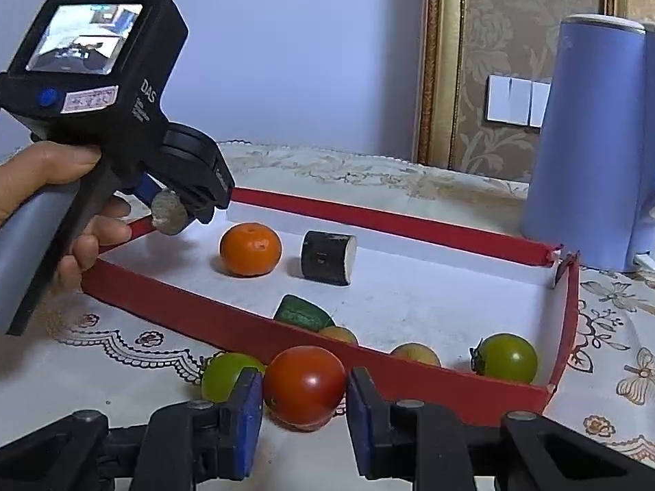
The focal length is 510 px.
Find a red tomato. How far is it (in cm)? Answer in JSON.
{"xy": [306, 385], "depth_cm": 13.2}
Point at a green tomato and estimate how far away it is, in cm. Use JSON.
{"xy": [506, 357], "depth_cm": 24.4}
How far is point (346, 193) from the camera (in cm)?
58.5
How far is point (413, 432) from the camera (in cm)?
9.5
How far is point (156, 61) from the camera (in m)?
0.24
